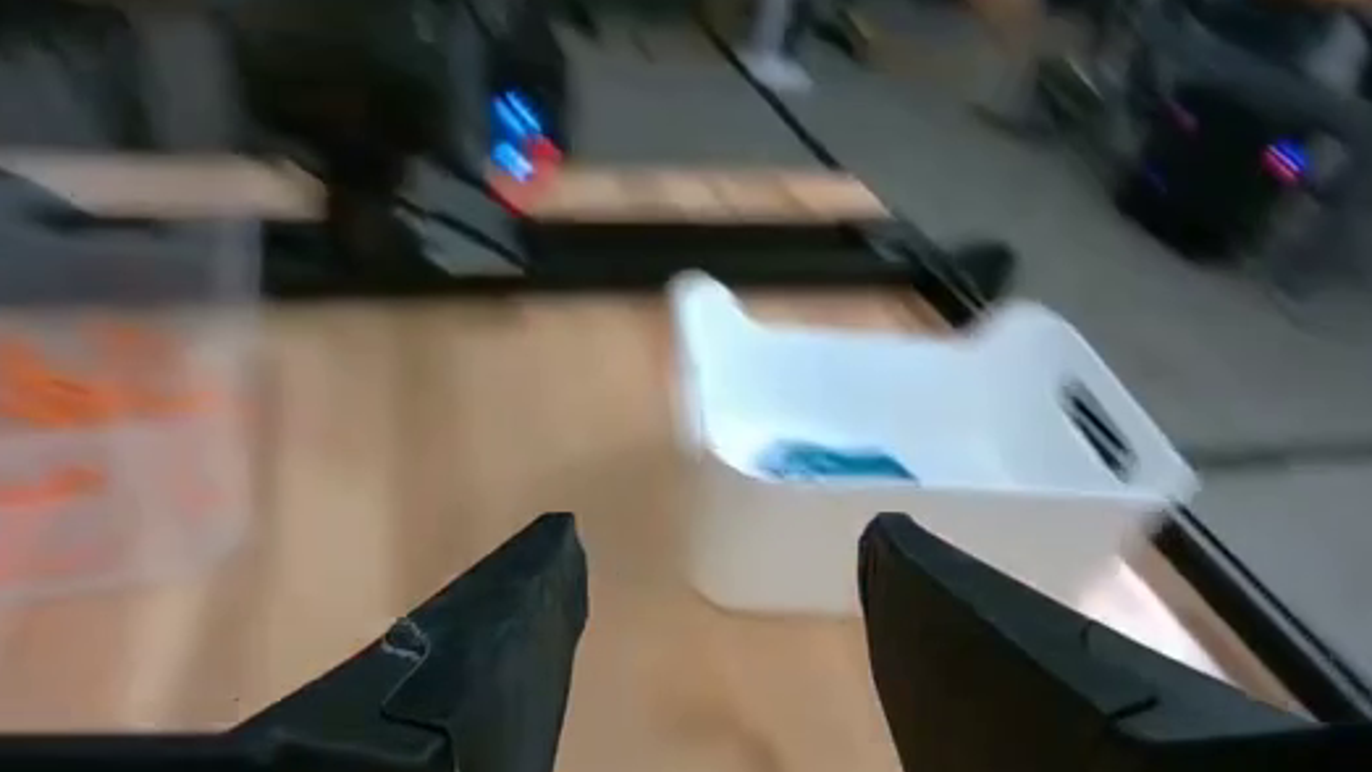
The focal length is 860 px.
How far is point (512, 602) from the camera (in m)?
0.078
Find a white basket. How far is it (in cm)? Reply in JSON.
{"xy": [969, 405], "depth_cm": 44.2}
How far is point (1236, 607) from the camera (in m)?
0.379
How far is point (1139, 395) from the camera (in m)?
2.185
